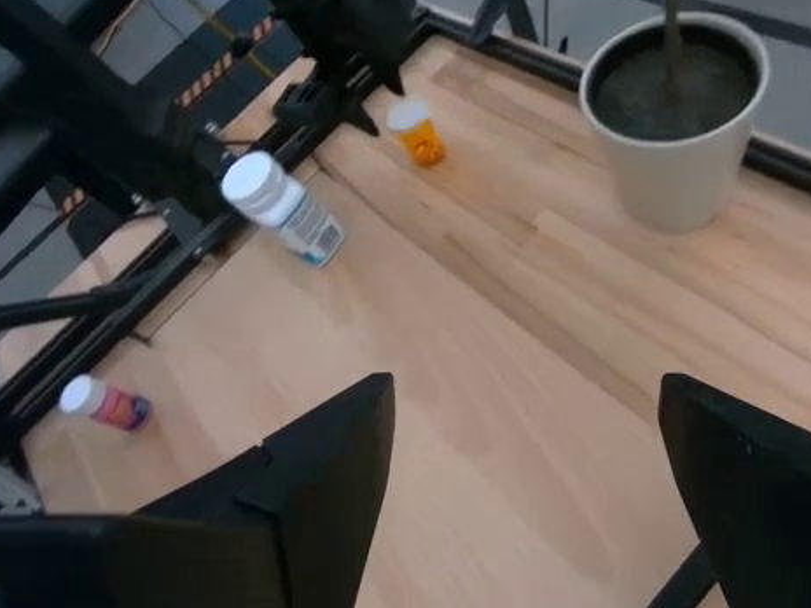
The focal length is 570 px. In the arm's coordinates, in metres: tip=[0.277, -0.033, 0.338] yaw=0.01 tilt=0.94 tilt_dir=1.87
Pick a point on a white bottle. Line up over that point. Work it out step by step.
White bottle: pixel (268, 196)
Where the gripper would land: (650, 533)
Offset right in the image: about -0.203 m
Offset up in the image: about 0.204 m
Image right, in the arm's axes = (cos(yaw), sin(yaw)) = (cos(0.01), sin(0.01)) = (1.000, 0.010)
Image up, in the arm's axes = (-sin(yaw), cos(yaw)) = (-0.010, 1.000)
Move = offset right * image right + offset up * image up = -0.203 * (1.000, 0.010) + 0.204 * (-0.010, 1.000) = (-0.205, 0.202) m
New position = tip + move = (0.277, -0.033) + (-0.205, 0.202) = (0.072, 0.169) m
Length of the move = sqrt((-0.205)^2 + 0.202^2) = 0.288 m
Lined up already (within 0.02 m)? 0.288 >= 0.02, so no
